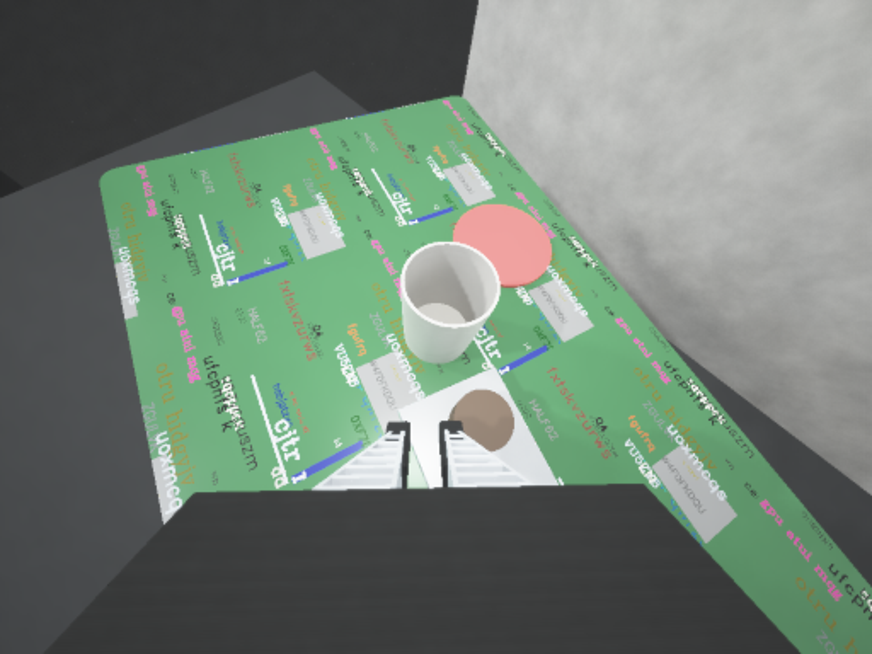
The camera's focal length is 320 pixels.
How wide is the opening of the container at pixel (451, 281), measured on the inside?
About 5.5 centimeters.
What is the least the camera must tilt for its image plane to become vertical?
About 65 degrees.
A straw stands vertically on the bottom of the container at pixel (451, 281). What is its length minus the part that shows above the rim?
About 7.2 centimeters.
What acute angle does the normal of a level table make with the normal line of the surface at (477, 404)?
About 0 degrees.
